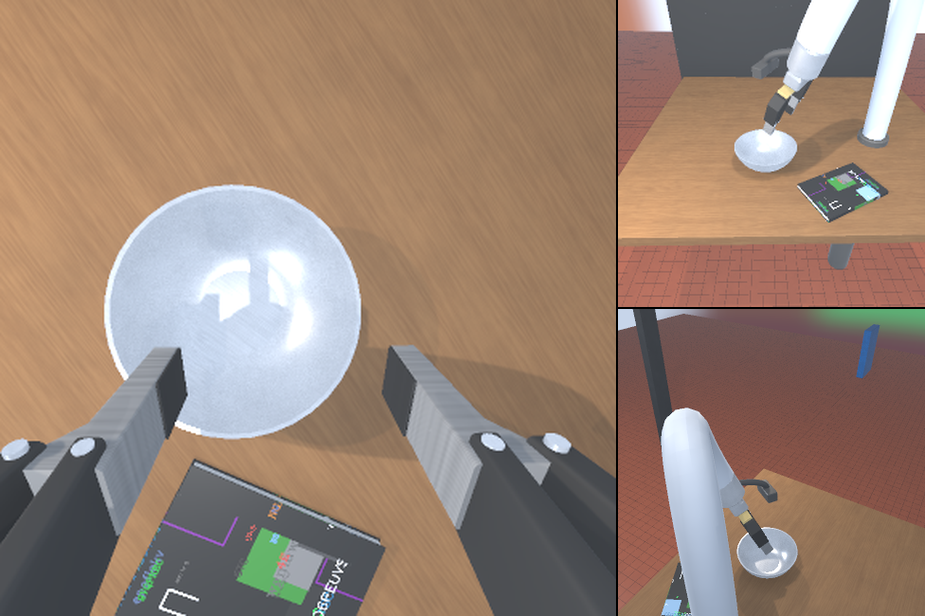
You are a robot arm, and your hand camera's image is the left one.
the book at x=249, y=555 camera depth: 22.5 cm.
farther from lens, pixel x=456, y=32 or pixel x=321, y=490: Pixel x=456, y=32.
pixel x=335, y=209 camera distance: 25.9 cm.
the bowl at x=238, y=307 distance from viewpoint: 23.3 cm.
